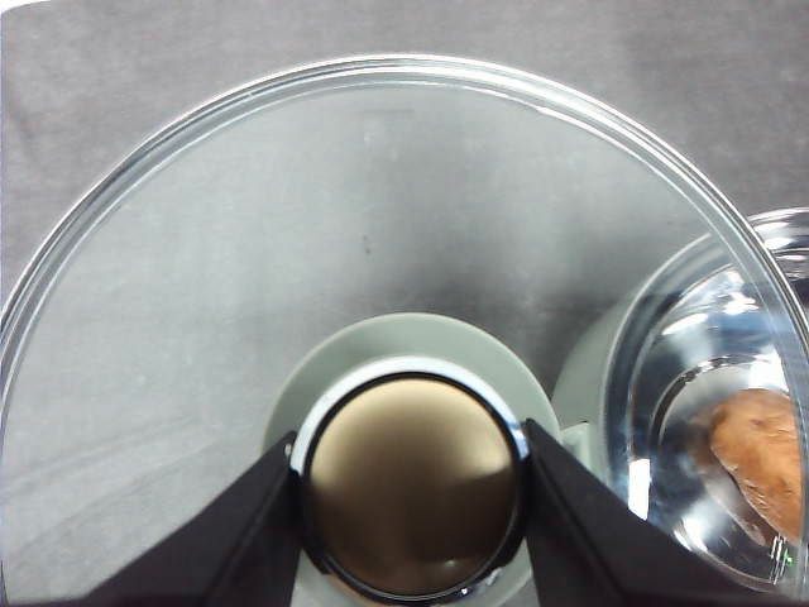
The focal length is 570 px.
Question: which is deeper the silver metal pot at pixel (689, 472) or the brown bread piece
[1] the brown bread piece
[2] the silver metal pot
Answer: [2] the silver metal pot

